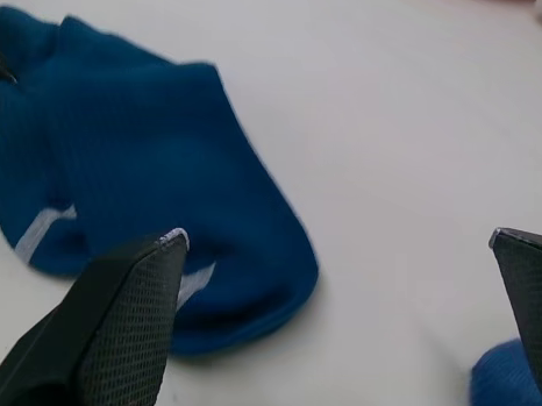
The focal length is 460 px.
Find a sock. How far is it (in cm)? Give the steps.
Pixel: (116, 145)
Opposite edges: (7, 240), (234, 115)
Size in the image = sqrt((234 - 7)**2 + (240 - 115)**2) = 259 px
Physical size ~ 10.2 cm
Depth = focal length * physical size / size in the image = 460 * 10.2 / 259 = 18.1 cm
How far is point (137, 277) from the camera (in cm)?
7.6
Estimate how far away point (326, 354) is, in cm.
15.5
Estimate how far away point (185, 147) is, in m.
0.190
